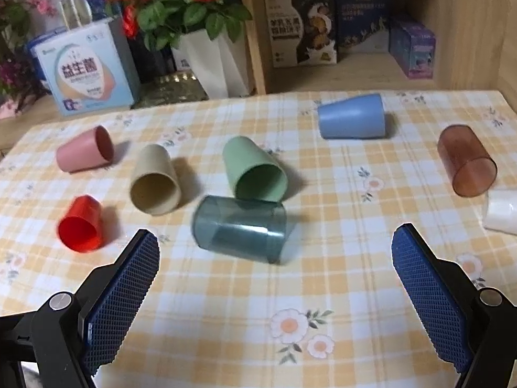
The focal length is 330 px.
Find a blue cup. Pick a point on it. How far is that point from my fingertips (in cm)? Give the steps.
Where the fingertips would meet: pixel (275, 238), depth ≈ 12.9 cm
Blue cup: pixel (361, 116), depth ≈ 48.7 cm
Ahead = object depth − fingertip depth = 48.7 − 12.9 = 35.8 cm
Right of the fingertips ≈ 13.5 cm
Down from the fingertips ≈ -8.7 cm
Total distance = √(ahead² + right² + down²) = √(35.8² + 13.5² + (-8.7)²) = 39.2 cm
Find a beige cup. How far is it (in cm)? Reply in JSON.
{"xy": [153, 189], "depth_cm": 45.9}
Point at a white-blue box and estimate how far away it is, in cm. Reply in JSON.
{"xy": [87, 64], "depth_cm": 73.1}
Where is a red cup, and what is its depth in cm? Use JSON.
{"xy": [81, 227], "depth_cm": 40.5}
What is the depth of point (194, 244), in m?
0.388
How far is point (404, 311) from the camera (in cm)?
28.2
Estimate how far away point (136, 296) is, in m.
0.091
